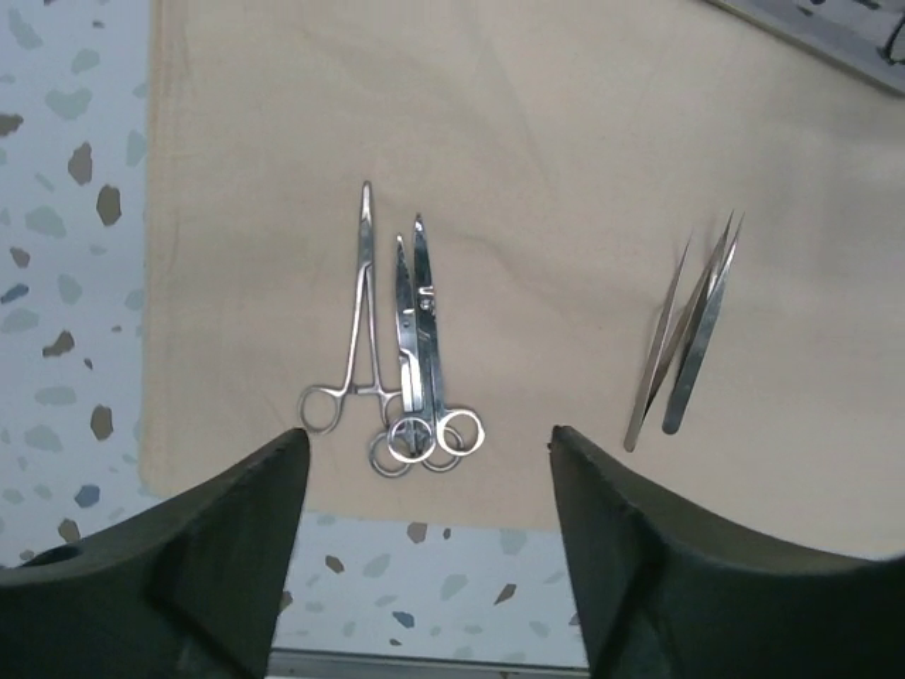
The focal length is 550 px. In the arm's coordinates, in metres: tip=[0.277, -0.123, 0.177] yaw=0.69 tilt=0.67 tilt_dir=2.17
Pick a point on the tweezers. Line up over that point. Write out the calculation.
Tweezers: pixel (693, 331)
Going straight down, the gripper lands at: (423, 338)
Error right in the picture ≈ 0.156 m
Error up in the picture ≈ 0.004 m
Picture right, in the arm's axes = (cos(yaw), sin(yaw)) = (cos(0.69), sin(0.69)) = (0.771, 0.637)
Picture up, in the arm's axes = (-sin(yaw), cos(yaw)) = (-0.637, 0.771)
Move = error right × picture right + error up × picture up = 0.156 × (0.771, 0.637) + 0.004 × (-0.637, 0.771) = (0.118, 0.102) m
Target = tip + move = (0.277, -0.123) + (0.118, 0.102) = (0.395, -0.021) m
Length of the move = √(0.118² + 0.102²) = 0.156 m
Lined up before the move (within 0.02 m)? 0.156 ≥ 0.02, so no
